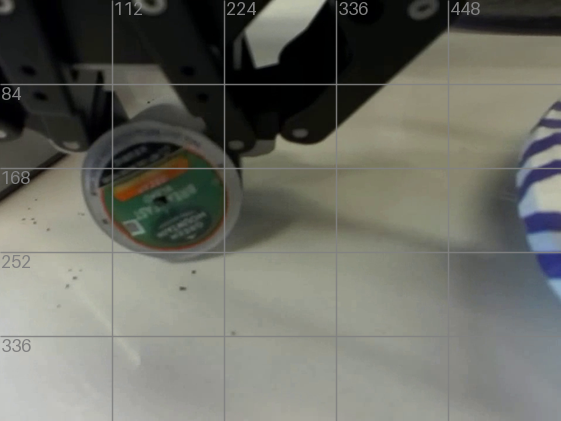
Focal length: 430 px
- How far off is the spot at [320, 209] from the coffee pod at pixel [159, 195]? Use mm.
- 58 mm
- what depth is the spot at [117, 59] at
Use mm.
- 93 mm
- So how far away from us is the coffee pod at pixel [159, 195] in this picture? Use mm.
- 135 mm
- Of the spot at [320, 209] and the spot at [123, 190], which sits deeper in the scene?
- The spot at [320, 209]
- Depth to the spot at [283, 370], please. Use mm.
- 115 mm
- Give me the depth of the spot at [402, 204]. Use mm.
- 153 mm
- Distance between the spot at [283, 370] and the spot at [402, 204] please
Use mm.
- 72 mm
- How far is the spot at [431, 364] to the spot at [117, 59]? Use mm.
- 104 mm
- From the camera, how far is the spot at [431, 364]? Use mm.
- 109 mm
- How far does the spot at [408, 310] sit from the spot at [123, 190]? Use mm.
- 93 mm
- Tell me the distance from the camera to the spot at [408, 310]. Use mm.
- 121 mm
